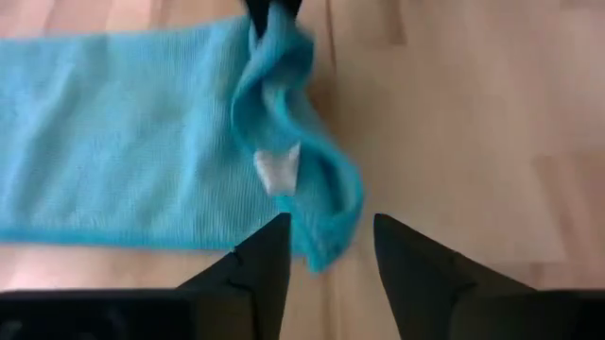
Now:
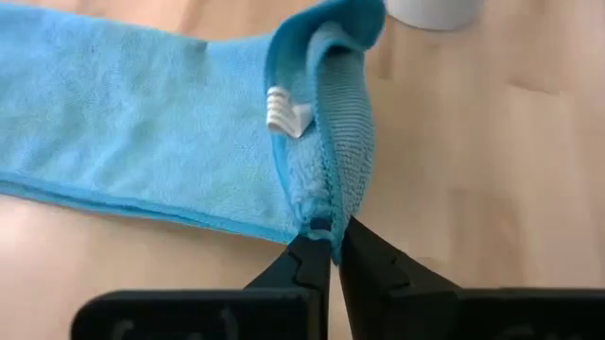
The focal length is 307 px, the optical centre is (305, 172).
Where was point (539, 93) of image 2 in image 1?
out of view
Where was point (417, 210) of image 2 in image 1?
[499, 203]
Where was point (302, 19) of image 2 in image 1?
moved
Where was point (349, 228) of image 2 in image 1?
on the gripper
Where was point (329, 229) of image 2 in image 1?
on the gripper
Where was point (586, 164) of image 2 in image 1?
out of view
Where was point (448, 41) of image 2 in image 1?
out of view
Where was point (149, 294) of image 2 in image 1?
on the gripper
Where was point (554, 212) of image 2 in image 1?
out of view
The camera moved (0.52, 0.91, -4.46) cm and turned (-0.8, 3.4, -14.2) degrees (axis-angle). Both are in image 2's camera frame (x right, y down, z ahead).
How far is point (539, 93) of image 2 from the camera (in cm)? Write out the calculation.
Match in image 1: out of view, so can't triangulate
Depth by eye ≈ 22.7 cm
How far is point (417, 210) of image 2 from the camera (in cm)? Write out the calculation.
Match in image 1: (499, 203)
Lens distortion: small
Without the rotation = (499, 203) rotated by (0.8, -3.4, 14.2) degrees = (462, 241)
Parallax in x = 462 − 417 = 45 px
Pixels from centre = 462 − 305 = 157 px
Depth = (focal length × move right − pixels from centre × move ahead) / parallax = (307 × 0.52 − 157 × (-4.46)) / 45 = (159.64 − (-700.22)) / 45 = 859.86 / 45 = 19.1 cm
